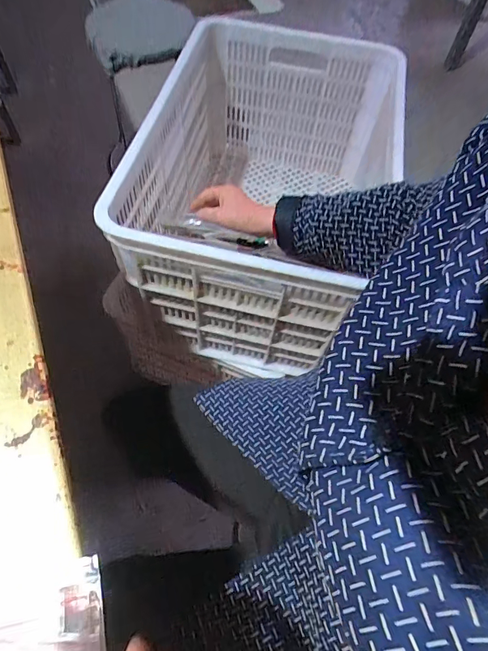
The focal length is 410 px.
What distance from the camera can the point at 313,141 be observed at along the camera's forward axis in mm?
995

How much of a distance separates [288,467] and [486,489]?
1.003 ft

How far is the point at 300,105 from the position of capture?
0.930m

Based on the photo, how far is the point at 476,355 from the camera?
201 mm

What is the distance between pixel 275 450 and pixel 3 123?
155.3cm

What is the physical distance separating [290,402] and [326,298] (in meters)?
0.162

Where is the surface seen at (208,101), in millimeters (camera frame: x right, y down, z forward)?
(-82, -509, 932)

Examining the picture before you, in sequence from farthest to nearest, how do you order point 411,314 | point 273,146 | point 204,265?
1. point 273,146
2. point 204,265
3. point 411,314

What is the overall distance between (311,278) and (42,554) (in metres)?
0.405

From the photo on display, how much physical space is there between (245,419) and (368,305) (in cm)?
26.1

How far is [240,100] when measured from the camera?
967 millimetres

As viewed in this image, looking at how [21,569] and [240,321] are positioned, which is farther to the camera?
[240,321]

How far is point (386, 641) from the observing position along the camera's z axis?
174mm

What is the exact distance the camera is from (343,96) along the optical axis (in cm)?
89.7

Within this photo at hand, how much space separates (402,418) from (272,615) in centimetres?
30.3

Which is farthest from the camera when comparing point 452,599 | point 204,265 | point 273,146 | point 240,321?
point 273,146

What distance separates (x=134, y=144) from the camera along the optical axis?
622mm

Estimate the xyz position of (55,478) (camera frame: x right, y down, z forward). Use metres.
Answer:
(-0.138, 0.112, 0.300)

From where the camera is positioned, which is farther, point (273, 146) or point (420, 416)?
point (273, 146)

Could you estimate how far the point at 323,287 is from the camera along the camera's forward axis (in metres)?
0.542

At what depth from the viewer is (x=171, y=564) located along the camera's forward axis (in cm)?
51.3

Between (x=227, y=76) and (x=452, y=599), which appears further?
(x=227, y=76)

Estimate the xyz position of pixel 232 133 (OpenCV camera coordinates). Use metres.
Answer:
(-0.028, -0.488, 1.043)
